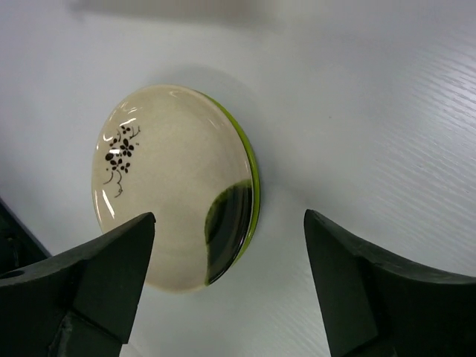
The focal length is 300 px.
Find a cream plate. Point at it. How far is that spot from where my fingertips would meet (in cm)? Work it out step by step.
Where the fingertips would meet: at (229, 218), depth ≈ 14.9 cm
Cream plate: at (171, 155), depth ≈ 23.1 cm
Ahead = object depth − fingertip depth = 23.1 − 14.9 = 8.2 cm
Right of the fingertips ≈ -4.8 cm
Down from the fingertips ≈ -3.9 cm
Total distance = √(ahead² + right² + down²) = √(8.2² + (-4.8)² + (-3.9)²) = 10.3 cm
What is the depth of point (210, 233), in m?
0.213
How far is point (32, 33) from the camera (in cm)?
31.3
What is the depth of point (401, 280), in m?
0.063
